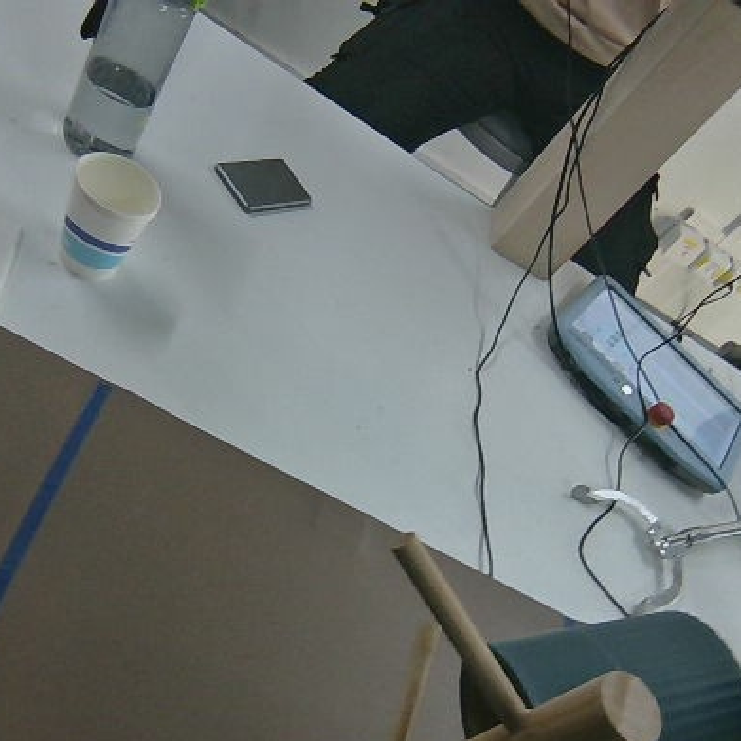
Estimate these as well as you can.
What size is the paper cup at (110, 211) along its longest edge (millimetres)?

about 108 millimetres

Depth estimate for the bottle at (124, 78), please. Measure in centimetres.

about 78.4 centimetres

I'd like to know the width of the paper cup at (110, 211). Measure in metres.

about 0.064 metres

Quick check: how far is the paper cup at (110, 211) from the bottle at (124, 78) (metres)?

about 0.161 metres

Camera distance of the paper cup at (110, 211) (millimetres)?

about 707 millimetres

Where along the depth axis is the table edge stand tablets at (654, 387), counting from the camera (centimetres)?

about 114.4 centimetres

